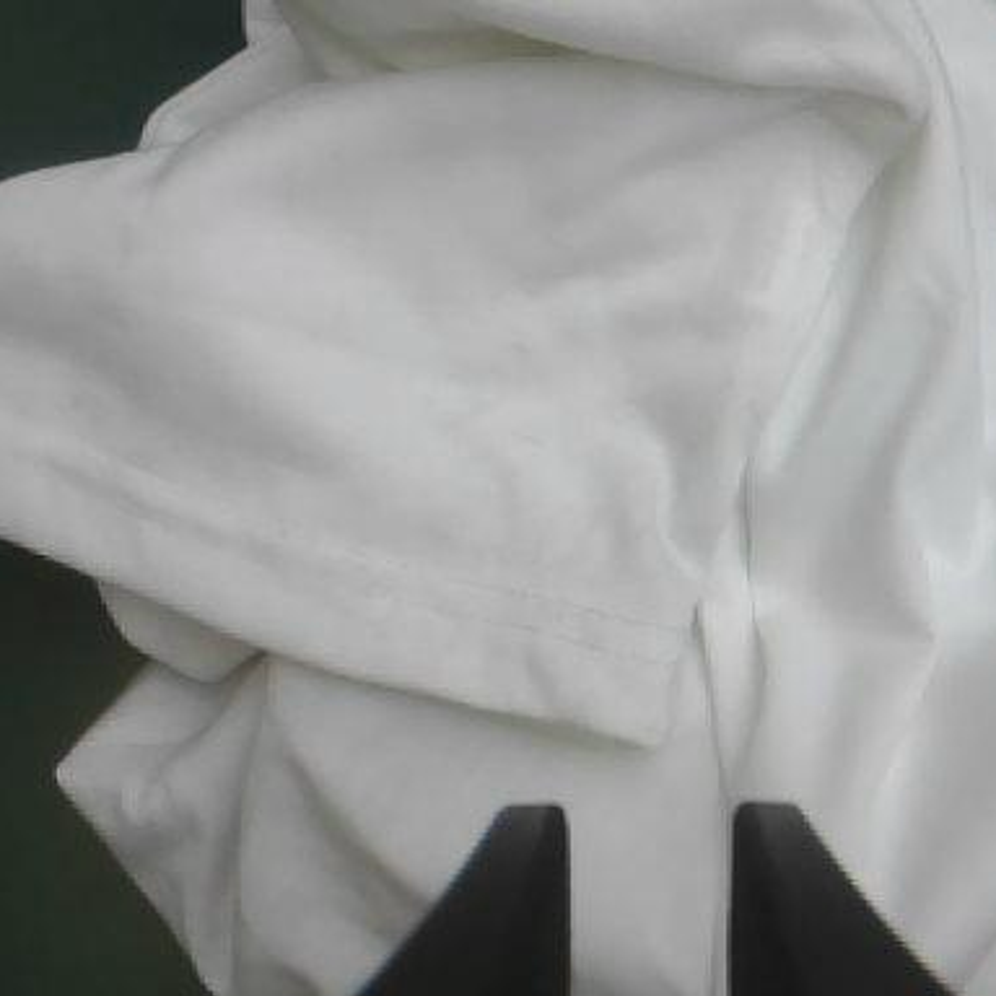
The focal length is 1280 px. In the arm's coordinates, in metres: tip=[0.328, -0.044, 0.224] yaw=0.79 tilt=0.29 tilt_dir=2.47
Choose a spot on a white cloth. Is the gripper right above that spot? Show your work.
White cloth: pixel (647, 416)
Spot straight below the gripper: (674, 697)
Error right in the picture ≈ -0.003 m
Error up in the picture ≈ 0.050 m
Picture right, in the arm's axes = (cos(yaw), sin(yaw)) = (cos(0.79), sin(0.79)) = (0.704, 0.710)
Picture up, in the arm's axes = (-sin(yaw), cos(yaw)) = (-0.710, 0.704)
Move = error right * picture right + error up * picture up = -0.003 * (0.704, 0.710) + 0.050 * (-0.710, 0.704) = (-0.038, 0.033) m
New position = tip + move = (0.328, -0.044) + (-0.038, 0.033) = (0.290, -0.011) m
Length of the move = sqrt((-0.038)^2 + 0.033^2) = 0.050 m
Lined up (within 0.02 m)? 0.050 >= 0.02, so no
